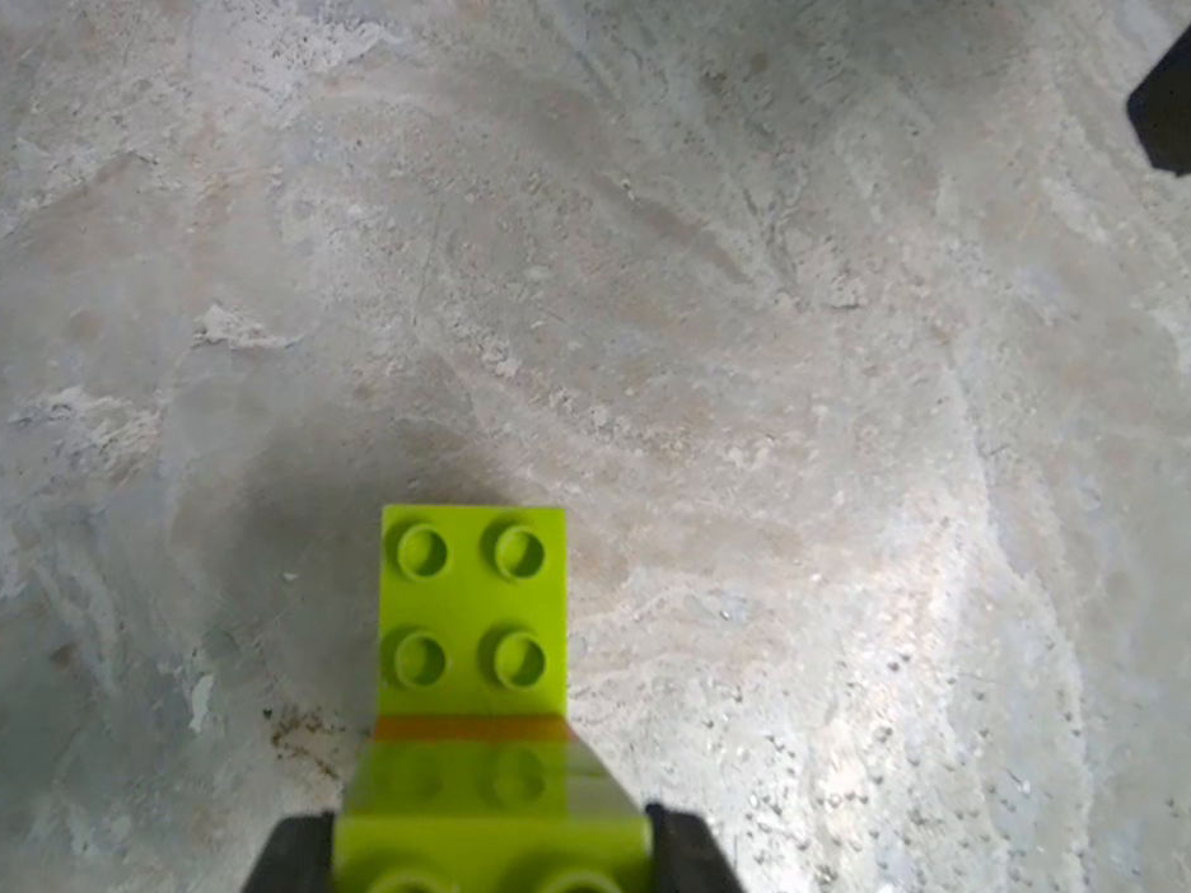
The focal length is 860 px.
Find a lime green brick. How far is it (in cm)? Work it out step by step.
Pixel: (467, 565)
Edge pixels: (380, 609), (566, 613)
Size in the image = √((566 - 380)² + (613 - 609)²) = 186 px
True size ≈ 3.5 cm
Depth = focal length · true size / size in the image = 860 · 3.5 / 186 = 16.2 cm
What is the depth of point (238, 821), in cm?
18.5
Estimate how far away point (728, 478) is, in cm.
20.3
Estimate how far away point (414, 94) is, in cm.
21.4
